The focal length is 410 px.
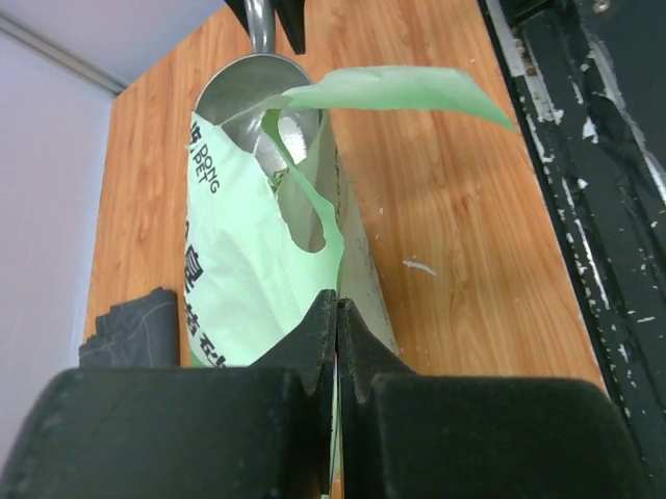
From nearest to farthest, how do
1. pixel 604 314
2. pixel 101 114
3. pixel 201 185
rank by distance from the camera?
pixel 201 185
pixel 604 314
pixel 101 114

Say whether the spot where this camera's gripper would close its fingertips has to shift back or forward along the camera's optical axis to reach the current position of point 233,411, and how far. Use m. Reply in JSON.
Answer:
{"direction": "back", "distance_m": 0.117}

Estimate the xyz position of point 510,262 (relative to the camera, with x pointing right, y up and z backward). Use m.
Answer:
(0.133, -0.007, -0.316)

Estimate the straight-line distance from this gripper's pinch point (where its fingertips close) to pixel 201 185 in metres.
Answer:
0.116

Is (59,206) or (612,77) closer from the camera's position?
(612,77)

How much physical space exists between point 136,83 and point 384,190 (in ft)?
2.153

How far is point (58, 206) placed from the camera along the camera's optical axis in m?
0.714

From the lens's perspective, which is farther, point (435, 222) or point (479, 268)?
point (435, 222)

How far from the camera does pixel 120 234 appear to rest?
68.2 centimetres

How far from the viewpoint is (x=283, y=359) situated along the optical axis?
86mm

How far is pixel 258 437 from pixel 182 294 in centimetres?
55.0

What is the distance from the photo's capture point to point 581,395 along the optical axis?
0.034 m

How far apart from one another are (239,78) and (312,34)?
340 mm

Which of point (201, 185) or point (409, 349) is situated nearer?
point (201, 185)

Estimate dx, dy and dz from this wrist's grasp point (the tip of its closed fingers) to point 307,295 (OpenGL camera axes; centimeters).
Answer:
(-1.3, 0.1, -2.2)

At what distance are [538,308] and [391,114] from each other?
9.39 inches

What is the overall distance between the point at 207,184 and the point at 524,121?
10.51 inches

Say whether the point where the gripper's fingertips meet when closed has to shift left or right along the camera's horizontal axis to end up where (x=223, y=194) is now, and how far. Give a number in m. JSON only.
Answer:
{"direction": "left", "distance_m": 0.060}

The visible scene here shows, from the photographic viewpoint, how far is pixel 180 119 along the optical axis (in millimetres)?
663

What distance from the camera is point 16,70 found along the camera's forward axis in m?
0.722

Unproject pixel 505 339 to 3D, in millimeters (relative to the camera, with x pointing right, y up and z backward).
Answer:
(125, -65, -304)

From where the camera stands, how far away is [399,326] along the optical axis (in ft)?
1.164

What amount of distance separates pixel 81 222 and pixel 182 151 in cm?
27.2

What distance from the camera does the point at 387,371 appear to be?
0.080m

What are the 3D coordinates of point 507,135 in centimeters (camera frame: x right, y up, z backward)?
(14.2, 10.0, -34.2)

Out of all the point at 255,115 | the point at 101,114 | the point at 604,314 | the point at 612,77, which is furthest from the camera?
the point at 101,114

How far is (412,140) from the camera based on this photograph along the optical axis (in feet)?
1.297
